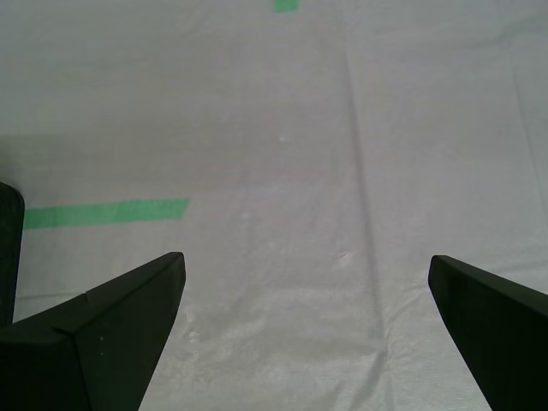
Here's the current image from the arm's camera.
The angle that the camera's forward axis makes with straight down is 11 deg.
